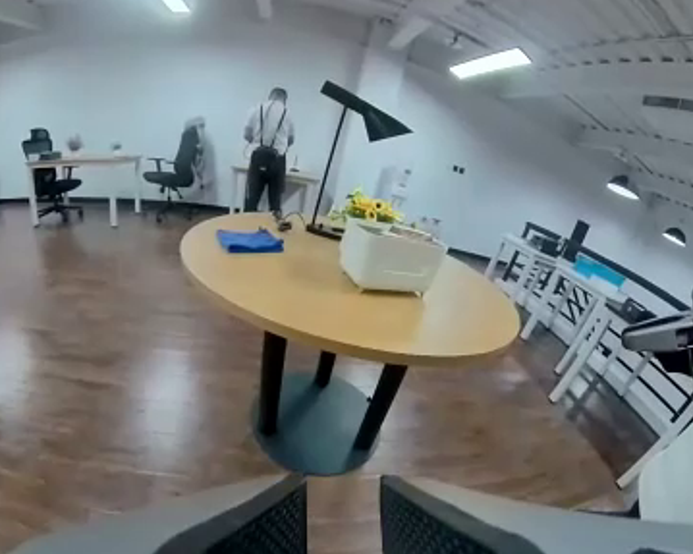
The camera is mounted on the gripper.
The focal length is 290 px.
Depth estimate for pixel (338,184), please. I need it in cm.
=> About 410.1 centimeters
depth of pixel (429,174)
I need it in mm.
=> About 4270 millimeters
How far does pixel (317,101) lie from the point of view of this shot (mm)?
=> About 3728 millimeters
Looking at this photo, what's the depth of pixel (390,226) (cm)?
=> About 74.8 centimeters
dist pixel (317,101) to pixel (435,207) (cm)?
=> About 227.5 centimeters
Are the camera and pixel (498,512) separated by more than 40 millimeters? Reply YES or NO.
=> YES
